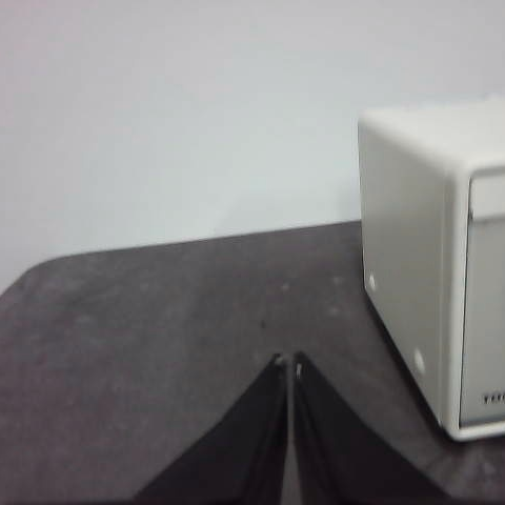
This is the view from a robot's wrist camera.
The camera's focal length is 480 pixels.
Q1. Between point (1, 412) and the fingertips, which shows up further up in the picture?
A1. In the picture, the fingertips appear further up.

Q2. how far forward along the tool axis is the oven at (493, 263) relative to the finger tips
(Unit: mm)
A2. Approximately 119 millimetres.

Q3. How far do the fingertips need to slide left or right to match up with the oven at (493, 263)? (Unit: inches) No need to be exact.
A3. 4 inches to the right to line up with the oven at (493, 263).

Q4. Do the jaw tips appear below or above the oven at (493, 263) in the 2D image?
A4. In the 2D image, the jaw tips are below the oven at (493, 263).

